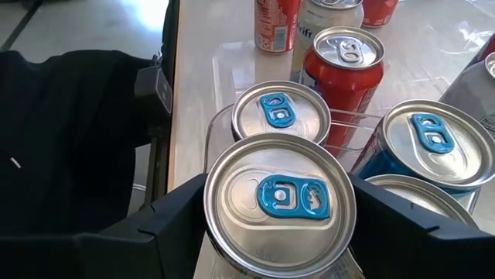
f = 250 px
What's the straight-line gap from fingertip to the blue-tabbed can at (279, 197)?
~2.6 centimetres
